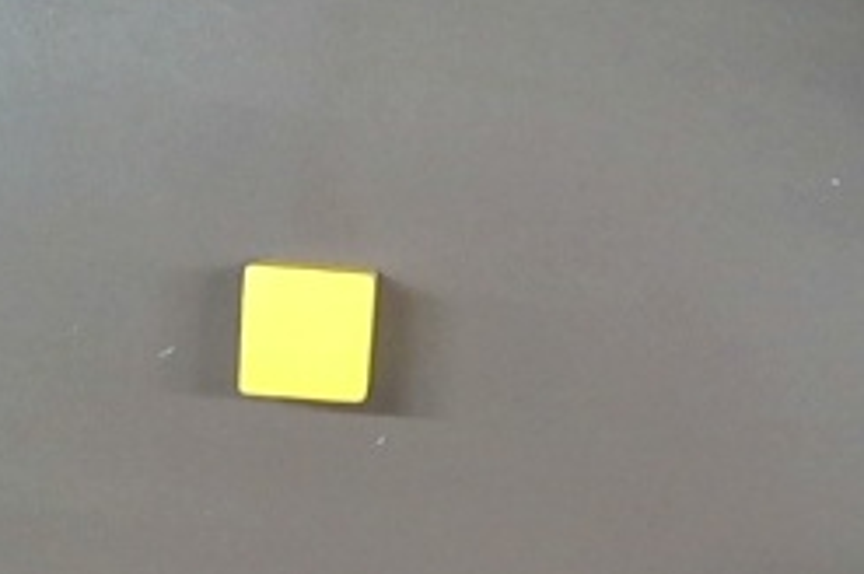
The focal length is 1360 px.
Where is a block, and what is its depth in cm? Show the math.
Position in the image: (309, 316)
Endpoints: (301, 401), (311, 269)
Span in the image = √((311 - 301)² + (401 - 269)²) = 132 px
True span ≈ 5.1 cm
Depth = focal length · true span / span in the image = 1360 · 5.1 / 132 = 52.5 cm
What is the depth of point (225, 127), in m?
0.55
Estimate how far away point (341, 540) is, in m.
0.58
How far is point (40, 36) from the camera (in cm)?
54.4
